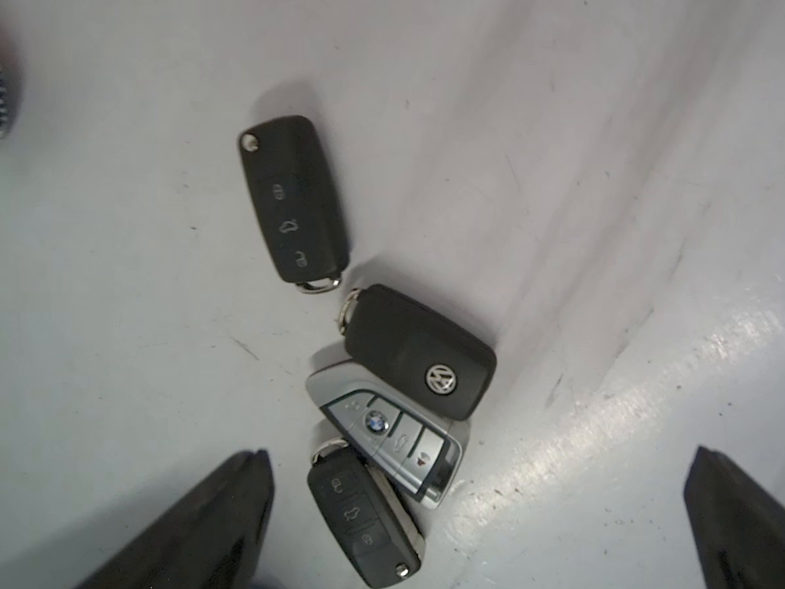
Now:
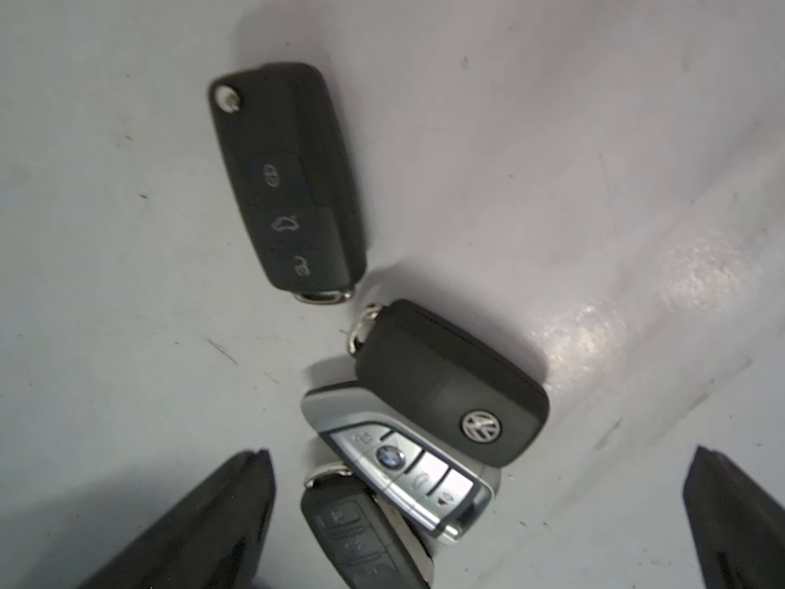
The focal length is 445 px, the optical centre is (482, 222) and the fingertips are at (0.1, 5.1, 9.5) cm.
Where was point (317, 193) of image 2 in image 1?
[310, 201]
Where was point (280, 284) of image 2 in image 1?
[287, 277]
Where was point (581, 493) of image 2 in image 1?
[541, 453]
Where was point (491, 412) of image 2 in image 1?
[447, 365]
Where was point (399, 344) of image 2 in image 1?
[375, 315]
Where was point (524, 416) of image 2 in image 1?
[475, 367]
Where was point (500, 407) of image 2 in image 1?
[454, 360]
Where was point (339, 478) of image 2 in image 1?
[337, 451]
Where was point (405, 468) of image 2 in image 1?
[388, 432]
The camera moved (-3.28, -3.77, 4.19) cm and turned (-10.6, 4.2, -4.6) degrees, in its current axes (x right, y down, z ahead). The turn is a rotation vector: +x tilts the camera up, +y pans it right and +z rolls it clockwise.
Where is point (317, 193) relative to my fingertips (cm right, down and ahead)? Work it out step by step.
In image 1: (310, 201)
Lens distortion: small
With the camera's turn undone = (310, 201) rotated by (10.6, -4.2, 4.6) degrees = (271, 99)
Shift in y = 99 - 193 = -94 px
Pixels from centre = 99 - 222 = -123 px
Depth = (focal length * move down - pixels from centre * move ahead) / shift = (445 * (-3.77) - (-123) * 4.19) / (-94) = (-1677.65 - (-515.37)) / (-94) = -1162.28 / (-94) = 12.4 cm
Right of the camera = (x - centre x) * depth / focal length = (317 - 482) * 12.4 / 445 = -4.6 cm
Down from the camera = (y - centre y) * depth / focal length = (193 - 222) * 12.4 / 445 = -0.8 cm
Offset = (right, down, depth) - fingertips = (-4.6, -0.8, 12.4) - (0.1, 5.1, 9.5) = (-4.7, -5.9, 2.9) cm
Between the fingers? no
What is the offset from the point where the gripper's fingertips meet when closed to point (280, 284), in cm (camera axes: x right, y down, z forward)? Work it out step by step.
In image 1: (287, 277)
Lens distortion: small
With the camera's turn undone = (287, 277) rotated by (10.6, -4.2, 4.6) degrees = (247, 177)
Shift in y = 177 - 284 = -107 px
Pixels from centre = 177 - 222 = -45 px
Depth = (focal length * move down - pixels from centre * move ahead) / shift = (445 * (-3.77) - (-45) * 4.19) / (-107) = (-1677.65 - (-188.55)) / (-107) = -1489.1 / (-107) = 13.9 cm
Right of the camera = (x - centre x) * depth / focal length = (280 - 482) * 13.9 / 445 = -6.3 cm
Down from the camera = (y - centre y) * depth / focal length = (284 - 222) * 13.9 / 445 = 1.9 cm
Offset = (right, down, depth) - fingertips = (-6.3, 1.9, 13.9) - (0.1, 5.1, 9.5) = (-6.4, -3.2, 4.4) cm
Between the fingers? no
